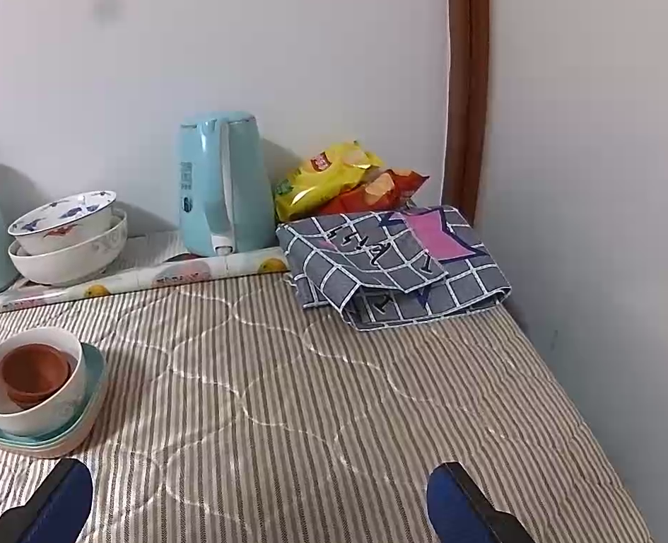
[request] Length of the straight line joining pixel [223, 266] and pixel [498, 404]? Give it in millimetres. Roughly is fine.
[reply] 385 millimeters
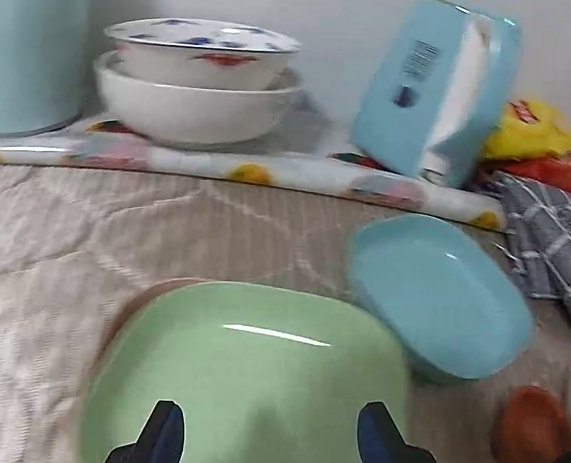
[request] Length of the straight line joining pixel [48, 256] and pixel [122, 11]? Give it in millimetres. Roughly is fine.
[reply] 320 millimeters
